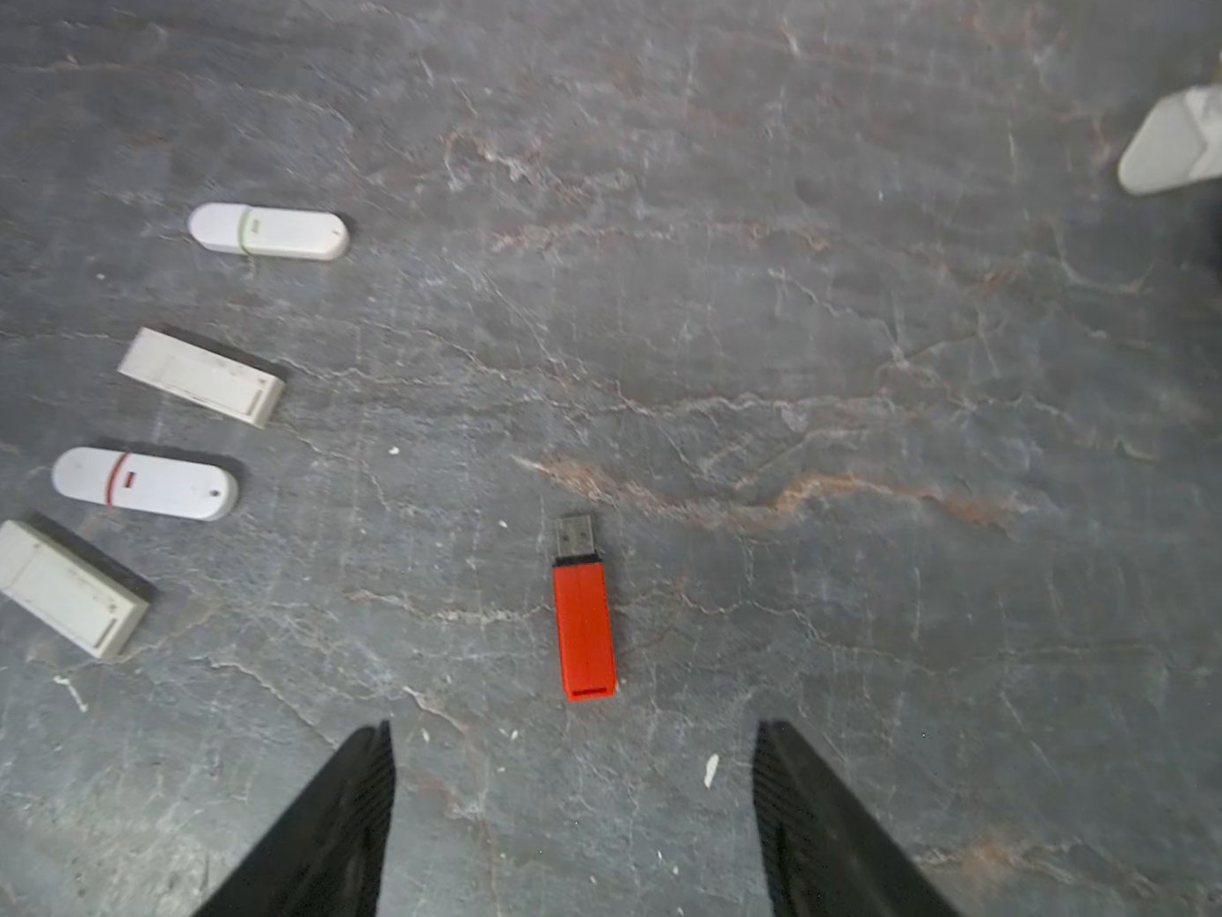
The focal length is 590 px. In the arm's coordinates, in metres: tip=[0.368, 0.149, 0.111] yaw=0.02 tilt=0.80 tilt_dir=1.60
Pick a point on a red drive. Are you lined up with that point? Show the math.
Red drive: pixel (584, 629)
Going straight down, the gripper lands at: (582, 695)
Gap right in the picture ≈ 0.000 m
Gap up in the picture ≈ 0.018 m
Picture right, in the arm's axes = (cos(yaw), sin(yaw)) = (cos(0.02), sin(0.02)) = (1.000, 0.020)
Picture up, in the arm's axes = (-sin(yaw), cos(yaw)) = (-0.020, 1.000)
Move = gap right × picture right + gap up × picture up = 0.000 × (1.000, 0.020) + 0.018 × (-0.020, 1.000) = (0.000, 0.018) m
Goal = tip + move = (0.368, 0.149) + (0.000, 0.018) = (0.368, 0.167) m
Length of the move = √(0.000² + 0.018²) = 0.018 m
Lined up (within 0.02 m)? 0.018 < 0.02, so yes
